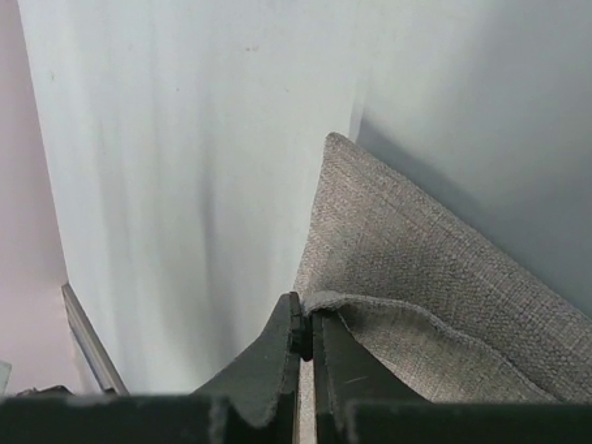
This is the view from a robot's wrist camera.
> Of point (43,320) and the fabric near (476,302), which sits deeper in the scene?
Farther: point (43,320)
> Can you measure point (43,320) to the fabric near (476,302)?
Somewhere around 817 millimeters.
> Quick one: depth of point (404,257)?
It's 142 millimeters away.
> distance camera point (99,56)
Depth: 372 millimeters.
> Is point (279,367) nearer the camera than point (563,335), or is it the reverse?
Point (279,367) is closer.
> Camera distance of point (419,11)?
Estimated at 132 millimeters.
